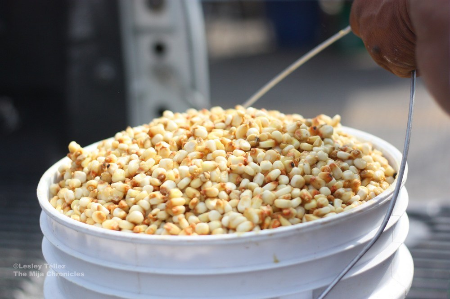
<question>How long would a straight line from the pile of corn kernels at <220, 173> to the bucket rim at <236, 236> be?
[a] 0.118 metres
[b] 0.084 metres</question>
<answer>[b] 0.084 metres</answer>
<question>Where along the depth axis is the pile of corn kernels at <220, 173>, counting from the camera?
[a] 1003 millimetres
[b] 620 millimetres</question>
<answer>[b] 620 millimetres</answer>
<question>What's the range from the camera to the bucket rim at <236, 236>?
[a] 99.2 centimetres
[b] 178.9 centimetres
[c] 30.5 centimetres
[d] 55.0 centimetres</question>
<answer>[d] 55.0 centimetres</answer>
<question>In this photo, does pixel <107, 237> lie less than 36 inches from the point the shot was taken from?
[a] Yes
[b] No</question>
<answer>[a] Yes</answer>
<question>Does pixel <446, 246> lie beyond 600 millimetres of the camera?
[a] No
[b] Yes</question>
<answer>[b] Yes</answer>
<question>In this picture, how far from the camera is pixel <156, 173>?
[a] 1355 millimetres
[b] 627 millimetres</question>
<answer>[b] 627 millimetres</answer>
